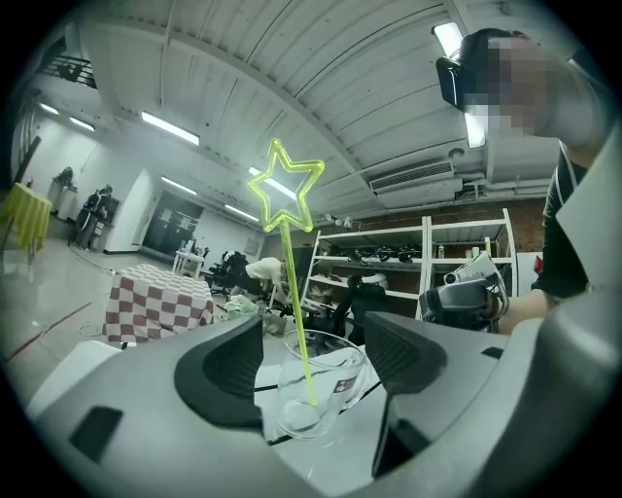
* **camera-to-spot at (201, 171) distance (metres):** 3.29
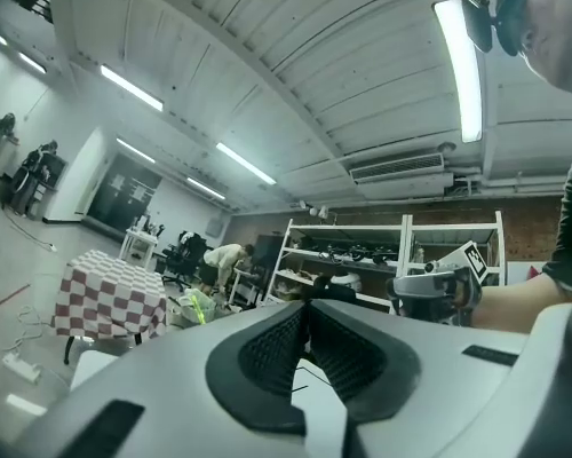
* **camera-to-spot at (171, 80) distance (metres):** 1.83
